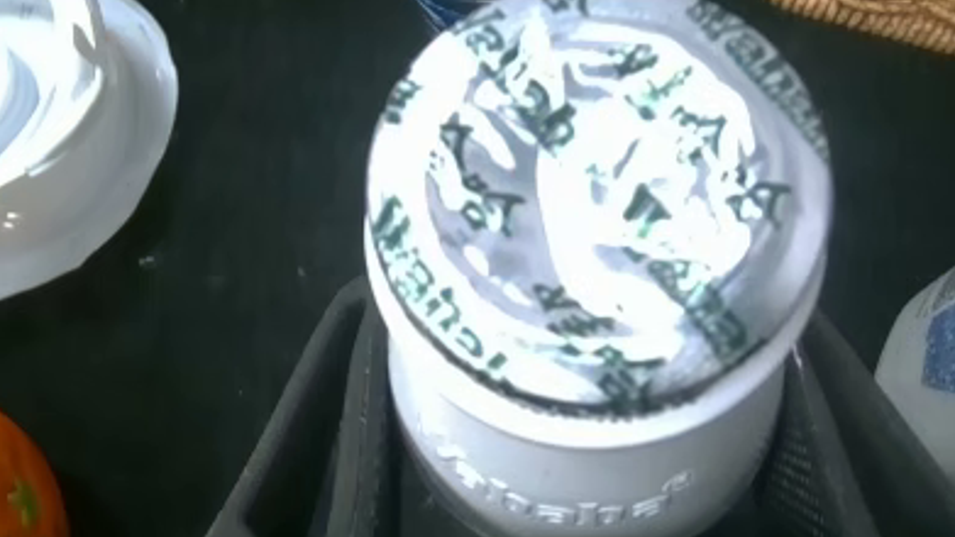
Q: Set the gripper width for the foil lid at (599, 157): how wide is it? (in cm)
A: 5.0 cm
